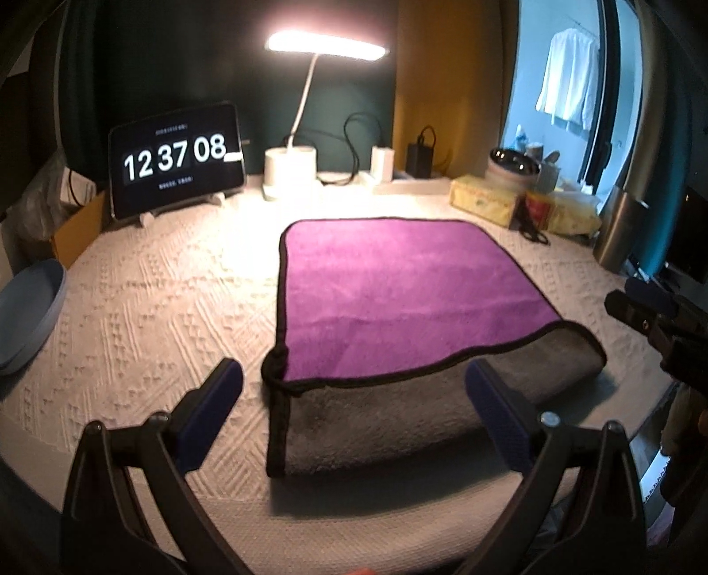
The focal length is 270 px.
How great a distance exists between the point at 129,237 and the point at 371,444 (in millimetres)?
423

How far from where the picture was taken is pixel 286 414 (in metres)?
0.149

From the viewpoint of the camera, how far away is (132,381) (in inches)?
5.98

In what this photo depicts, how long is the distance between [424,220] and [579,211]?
33.4cm

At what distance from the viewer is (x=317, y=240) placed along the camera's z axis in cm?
32.2

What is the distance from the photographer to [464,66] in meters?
0.365

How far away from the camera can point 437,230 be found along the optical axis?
36.7 cm

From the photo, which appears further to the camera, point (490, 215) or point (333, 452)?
point (490, 215)

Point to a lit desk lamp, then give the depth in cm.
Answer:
(292, 168), 42.7 cm

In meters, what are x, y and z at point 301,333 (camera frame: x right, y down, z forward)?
(-0.040, 0.038, 0.209)

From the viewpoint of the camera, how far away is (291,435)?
0.137 metres

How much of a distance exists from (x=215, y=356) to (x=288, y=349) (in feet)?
0.197

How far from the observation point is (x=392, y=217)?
383mm

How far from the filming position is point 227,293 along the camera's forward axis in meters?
0.242

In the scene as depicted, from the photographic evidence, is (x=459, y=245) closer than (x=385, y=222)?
Yes

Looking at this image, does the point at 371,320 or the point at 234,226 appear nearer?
the point at 371,320

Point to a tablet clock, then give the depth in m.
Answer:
(177, 159), 0.353 m

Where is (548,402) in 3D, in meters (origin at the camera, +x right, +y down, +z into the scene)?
(0.146, 0.087, 0.147)

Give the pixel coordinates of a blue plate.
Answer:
(27, 310)

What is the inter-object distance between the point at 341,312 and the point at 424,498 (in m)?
0.160
